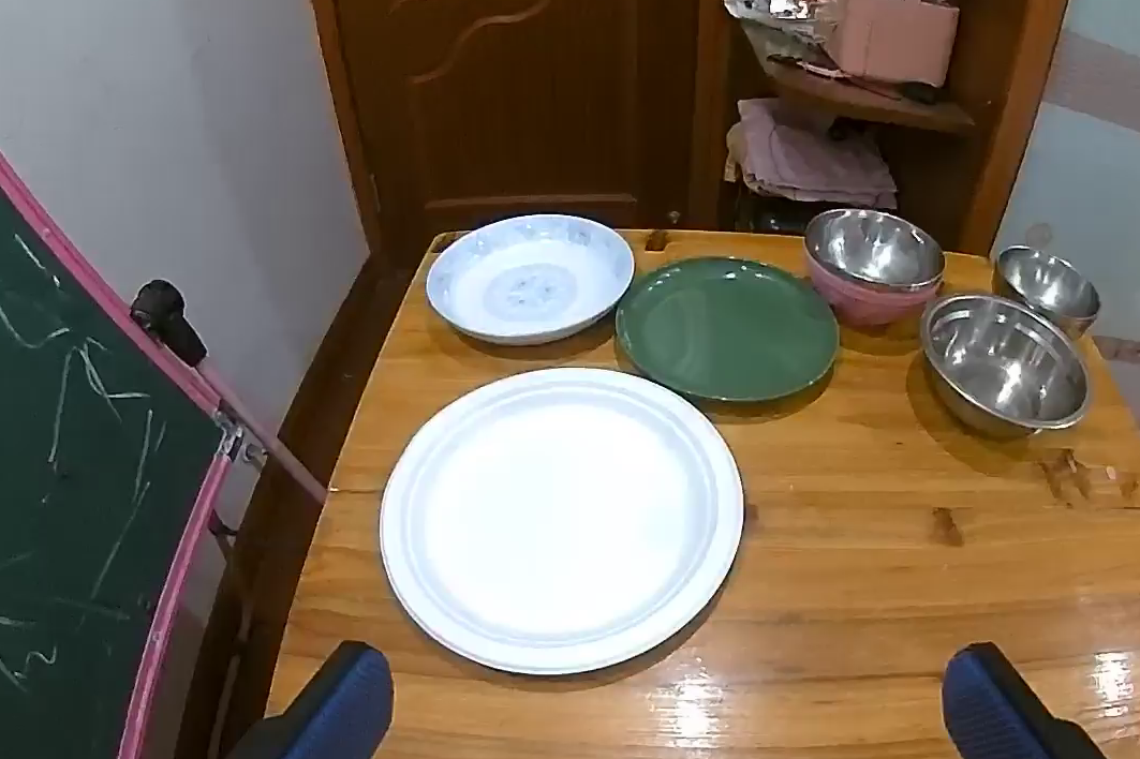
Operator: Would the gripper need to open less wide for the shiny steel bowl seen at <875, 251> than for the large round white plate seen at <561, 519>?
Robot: yes
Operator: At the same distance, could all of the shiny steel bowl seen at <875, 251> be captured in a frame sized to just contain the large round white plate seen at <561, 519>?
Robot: yes
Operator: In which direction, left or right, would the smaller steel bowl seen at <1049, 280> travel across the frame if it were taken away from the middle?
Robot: right
